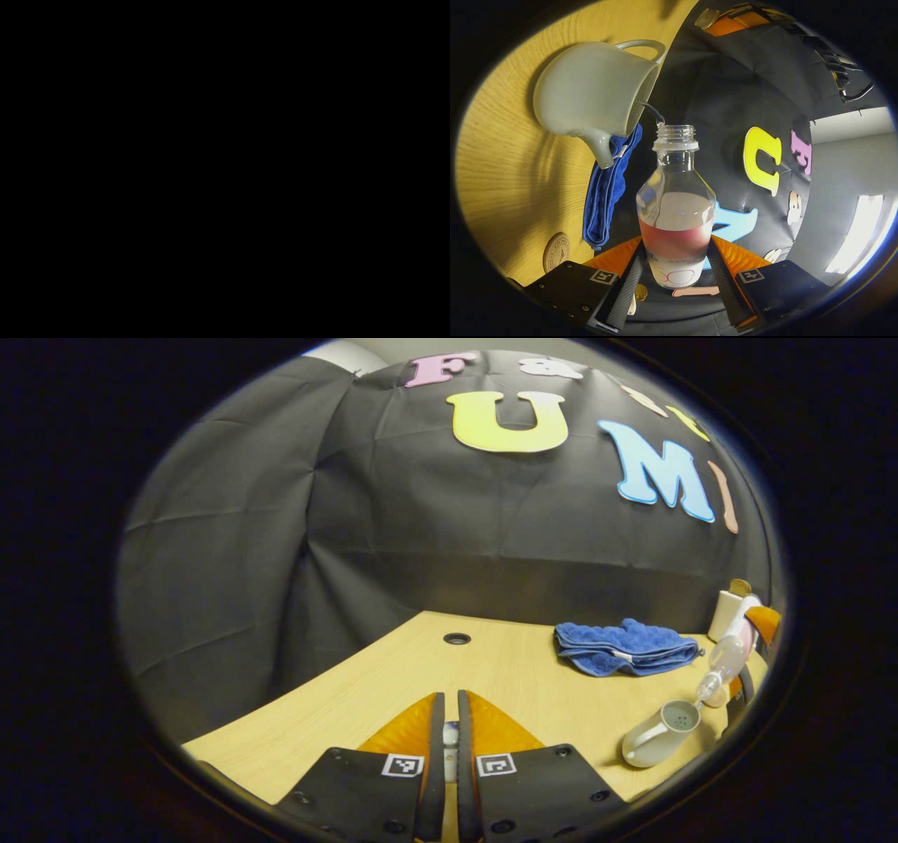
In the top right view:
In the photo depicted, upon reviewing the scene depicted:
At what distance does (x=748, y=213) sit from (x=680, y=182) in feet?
2.150

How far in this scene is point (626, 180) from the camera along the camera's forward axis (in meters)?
0.491

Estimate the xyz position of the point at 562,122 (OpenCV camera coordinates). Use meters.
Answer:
(-0.063, -0.029, 0.064)

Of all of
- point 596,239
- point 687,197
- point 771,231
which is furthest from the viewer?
point 771,231

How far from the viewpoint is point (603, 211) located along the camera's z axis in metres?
0.252

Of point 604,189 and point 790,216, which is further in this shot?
point 790,216

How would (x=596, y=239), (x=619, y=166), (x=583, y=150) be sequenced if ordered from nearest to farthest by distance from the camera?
(x=583, y=150) < (x=596, y=239) < (x=619, y=166)

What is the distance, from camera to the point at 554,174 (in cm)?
13.1

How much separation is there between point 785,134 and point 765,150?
31.3cm

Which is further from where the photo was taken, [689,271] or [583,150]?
[583,150]

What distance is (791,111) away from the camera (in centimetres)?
83.6

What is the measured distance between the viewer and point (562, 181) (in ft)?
0.497

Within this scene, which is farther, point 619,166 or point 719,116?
point 719,116

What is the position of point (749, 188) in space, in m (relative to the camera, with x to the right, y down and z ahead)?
(0.344, 0.107, 0.622)

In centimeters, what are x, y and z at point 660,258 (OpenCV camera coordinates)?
(-1.0, 7.7, 9.5)

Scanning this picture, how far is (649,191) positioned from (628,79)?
0.248 feet

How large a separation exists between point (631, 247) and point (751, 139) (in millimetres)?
733

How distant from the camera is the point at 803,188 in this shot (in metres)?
0.830

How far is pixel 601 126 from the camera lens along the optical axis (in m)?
0.070

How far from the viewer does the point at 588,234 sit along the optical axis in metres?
0.236

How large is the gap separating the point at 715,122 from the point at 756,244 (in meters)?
0.733

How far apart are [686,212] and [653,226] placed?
23mm

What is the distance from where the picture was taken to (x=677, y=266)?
95 mm
